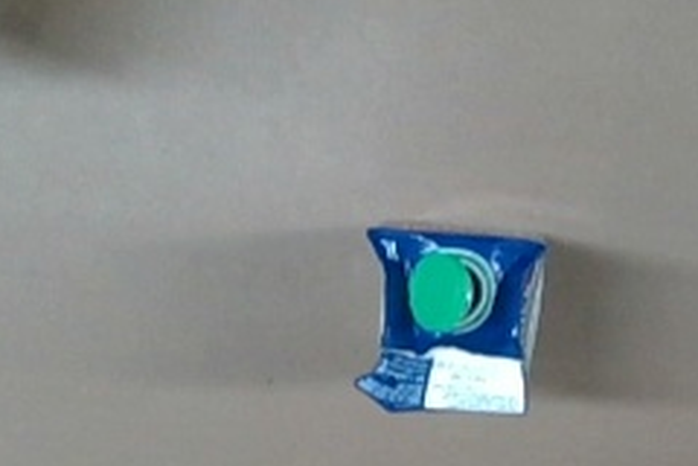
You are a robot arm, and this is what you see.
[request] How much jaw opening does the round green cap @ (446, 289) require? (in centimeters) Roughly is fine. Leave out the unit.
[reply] 3
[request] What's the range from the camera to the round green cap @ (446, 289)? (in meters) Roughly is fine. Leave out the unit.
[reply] 0.43
